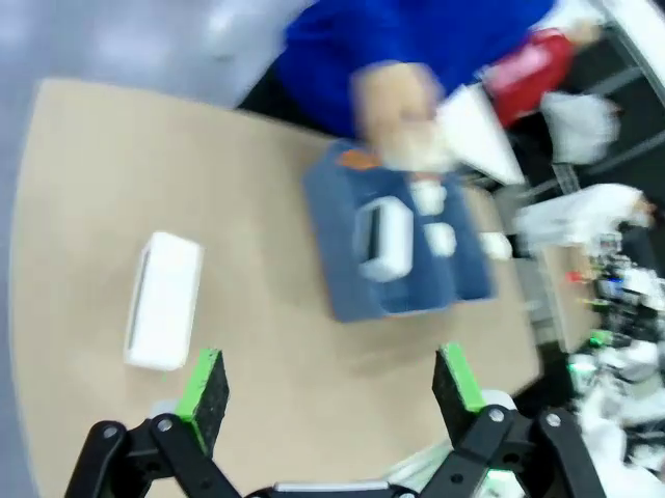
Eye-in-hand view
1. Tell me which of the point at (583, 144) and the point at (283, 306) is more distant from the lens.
The point at (583, 144).
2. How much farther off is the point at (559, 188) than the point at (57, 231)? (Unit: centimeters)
~363.7 centimetres.
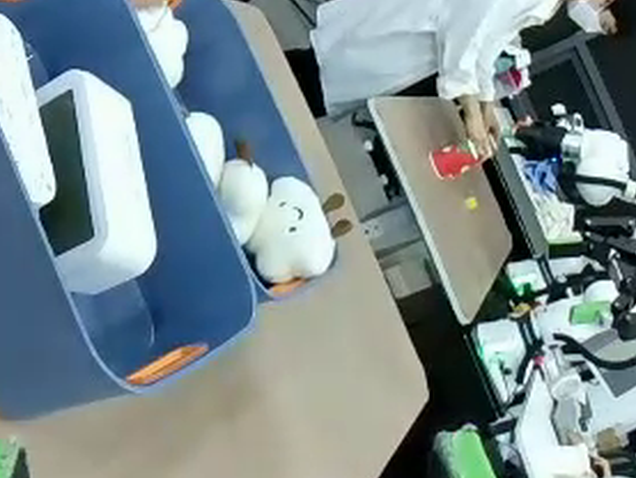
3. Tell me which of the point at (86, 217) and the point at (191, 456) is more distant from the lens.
The point at (191, 456).
